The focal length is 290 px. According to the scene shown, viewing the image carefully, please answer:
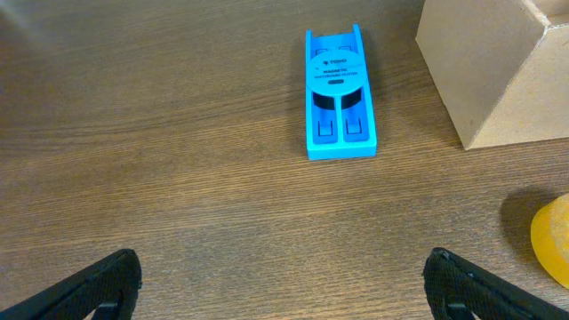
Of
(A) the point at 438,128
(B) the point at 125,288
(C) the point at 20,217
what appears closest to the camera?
(B) the point at 125,288

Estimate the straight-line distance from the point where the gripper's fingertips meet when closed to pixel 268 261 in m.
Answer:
0.110

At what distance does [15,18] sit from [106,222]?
44.5cm

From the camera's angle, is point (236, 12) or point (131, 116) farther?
point (236, 12)

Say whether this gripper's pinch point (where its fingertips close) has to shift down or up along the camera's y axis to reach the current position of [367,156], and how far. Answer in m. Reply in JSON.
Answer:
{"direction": "up", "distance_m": 0.038}

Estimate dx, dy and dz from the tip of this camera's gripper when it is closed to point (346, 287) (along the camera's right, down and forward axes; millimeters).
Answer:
(40, 47, 88)

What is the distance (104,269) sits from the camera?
0.254 ft

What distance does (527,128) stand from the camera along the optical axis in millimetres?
193

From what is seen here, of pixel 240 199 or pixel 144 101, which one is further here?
pixel 144 101

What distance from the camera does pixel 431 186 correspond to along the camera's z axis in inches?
8.16

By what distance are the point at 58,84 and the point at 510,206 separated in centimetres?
46.7

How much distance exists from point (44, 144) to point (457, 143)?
38.8 centimetres

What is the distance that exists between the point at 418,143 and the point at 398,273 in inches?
3.97

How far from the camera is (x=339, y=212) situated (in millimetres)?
209

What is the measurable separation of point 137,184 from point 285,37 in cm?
21.4

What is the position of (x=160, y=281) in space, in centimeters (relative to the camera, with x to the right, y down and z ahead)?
(-8.9, 8.6, 20.5)

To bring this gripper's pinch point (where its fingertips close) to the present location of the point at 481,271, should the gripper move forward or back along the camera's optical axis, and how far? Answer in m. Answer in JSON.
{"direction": "back", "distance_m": 0.021}

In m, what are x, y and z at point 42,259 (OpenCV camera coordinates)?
(-0.195, 0.079, 0.229)

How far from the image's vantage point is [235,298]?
19.1 cm

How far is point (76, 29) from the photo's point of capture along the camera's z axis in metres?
0.402

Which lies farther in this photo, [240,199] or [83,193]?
[83,193]

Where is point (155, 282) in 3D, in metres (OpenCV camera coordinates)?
(-0.093, 0.087, 0.205)

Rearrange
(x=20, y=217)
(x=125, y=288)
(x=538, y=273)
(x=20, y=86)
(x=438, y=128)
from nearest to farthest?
(x=125, y=288) < (x=538, y=273) < (x=438, y=128) < (x=20, y=217) < (x=20, y=86)

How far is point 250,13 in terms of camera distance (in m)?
0.352

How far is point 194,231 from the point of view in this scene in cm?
22.0

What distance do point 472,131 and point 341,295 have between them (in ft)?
0.469

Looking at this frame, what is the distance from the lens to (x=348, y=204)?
0.211 meters
